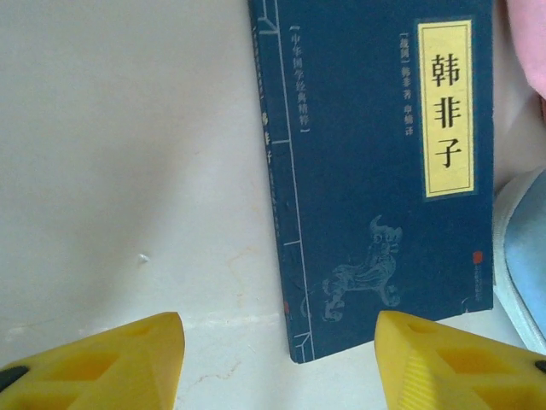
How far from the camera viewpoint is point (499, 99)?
21.7cm

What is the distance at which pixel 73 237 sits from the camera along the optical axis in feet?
0.447

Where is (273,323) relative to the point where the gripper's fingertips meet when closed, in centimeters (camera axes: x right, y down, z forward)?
(-0.2, 2.7, 8.1)

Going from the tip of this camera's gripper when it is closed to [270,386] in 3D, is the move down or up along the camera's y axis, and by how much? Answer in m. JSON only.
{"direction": "down", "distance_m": 0.062}

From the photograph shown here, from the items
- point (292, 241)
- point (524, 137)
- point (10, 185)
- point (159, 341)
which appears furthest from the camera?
point (524, 137)

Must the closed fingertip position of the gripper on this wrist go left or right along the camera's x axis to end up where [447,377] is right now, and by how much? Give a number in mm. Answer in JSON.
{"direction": "right", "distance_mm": 30}

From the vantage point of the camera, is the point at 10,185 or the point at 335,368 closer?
the point at 10,185

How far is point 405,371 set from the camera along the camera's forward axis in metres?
0.074

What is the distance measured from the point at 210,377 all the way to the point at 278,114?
13.1cm

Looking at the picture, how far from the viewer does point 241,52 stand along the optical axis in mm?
153

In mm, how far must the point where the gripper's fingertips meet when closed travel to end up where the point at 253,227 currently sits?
76

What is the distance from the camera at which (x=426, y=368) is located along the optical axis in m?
0.063

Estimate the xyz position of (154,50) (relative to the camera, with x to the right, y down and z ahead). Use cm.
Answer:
(-5.0, -6.5, 14.0)

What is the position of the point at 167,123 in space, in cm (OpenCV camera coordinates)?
(-4.6, -3.5, 14.5)

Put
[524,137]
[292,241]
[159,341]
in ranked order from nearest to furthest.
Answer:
[159,341] → [292,241] → [524,137]

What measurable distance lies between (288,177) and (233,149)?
0.029 m

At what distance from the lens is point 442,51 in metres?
0.176

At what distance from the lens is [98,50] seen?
0.133 meters

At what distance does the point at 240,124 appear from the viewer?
0.157 meters

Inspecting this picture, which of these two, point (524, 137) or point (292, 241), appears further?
point (524, 137)

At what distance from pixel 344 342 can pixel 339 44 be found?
15.1 cm

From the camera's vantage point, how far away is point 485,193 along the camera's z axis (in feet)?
0.633

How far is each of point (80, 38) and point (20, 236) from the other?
0.265 feet

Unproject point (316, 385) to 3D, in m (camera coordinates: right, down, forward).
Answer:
(0.025, 0.102, 0.188)

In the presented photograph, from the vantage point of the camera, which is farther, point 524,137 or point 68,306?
point 524,137

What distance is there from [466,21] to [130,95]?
174 millimetres
